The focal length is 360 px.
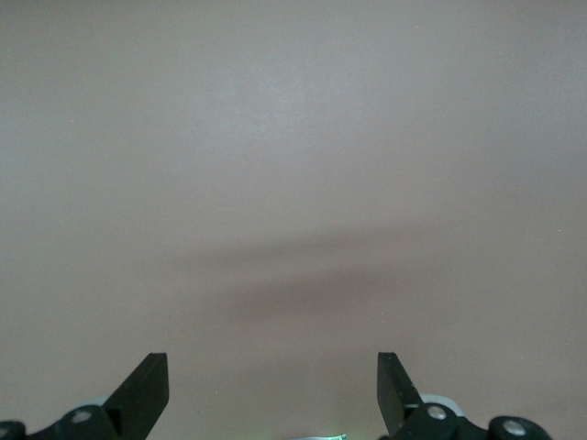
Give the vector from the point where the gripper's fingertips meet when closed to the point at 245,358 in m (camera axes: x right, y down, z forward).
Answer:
(-0.083, 0.185, 0.486)

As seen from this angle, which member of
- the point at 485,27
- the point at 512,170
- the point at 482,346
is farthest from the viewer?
the point at 482,346

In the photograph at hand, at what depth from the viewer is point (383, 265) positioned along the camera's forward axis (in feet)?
2.033

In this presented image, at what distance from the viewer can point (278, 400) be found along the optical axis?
2.190 ft

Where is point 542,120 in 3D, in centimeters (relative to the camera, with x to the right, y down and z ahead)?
(40.3, -16.9, 57.6)

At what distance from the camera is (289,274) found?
62.1 centimetres

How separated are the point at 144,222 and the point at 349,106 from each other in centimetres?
39.1

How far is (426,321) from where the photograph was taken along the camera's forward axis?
640 millimetres

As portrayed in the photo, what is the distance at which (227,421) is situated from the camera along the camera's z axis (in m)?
0.675

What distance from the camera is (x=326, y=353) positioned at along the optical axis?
0.650m

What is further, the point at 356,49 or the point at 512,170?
the point at 512,170

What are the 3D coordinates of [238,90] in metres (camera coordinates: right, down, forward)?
(-0.091, -0.212, 0.563)

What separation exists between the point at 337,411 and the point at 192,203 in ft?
1.546

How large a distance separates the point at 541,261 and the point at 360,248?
32.2cm

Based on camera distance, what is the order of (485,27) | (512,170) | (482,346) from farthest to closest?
(482,346) → (512,170) → (485,27)

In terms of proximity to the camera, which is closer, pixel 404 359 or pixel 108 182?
pixel 108 182

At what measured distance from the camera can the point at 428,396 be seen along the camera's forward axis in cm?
67.0

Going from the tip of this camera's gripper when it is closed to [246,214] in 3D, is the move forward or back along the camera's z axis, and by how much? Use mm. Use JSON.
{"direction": "forward", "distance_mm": 436}

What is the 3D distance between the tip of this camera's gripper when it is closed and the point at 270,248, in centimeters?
44.9

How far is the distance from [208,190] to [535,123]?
0.548m

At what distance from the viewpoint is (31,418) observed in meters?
0.668

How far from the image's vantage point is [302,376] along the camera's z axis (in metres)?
0.659

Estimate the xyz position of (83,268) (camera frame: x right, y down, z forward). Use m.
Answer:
(-0.370, 0.077, 0.614)

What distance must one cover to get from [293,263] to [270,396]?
0.264 m

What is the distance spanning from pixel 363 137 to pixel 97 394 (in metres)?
0.672

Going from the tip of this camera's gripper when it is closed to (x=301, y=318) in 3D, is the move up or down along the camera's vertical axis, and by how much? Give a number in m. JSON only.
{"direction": "down", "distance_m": 0.107}
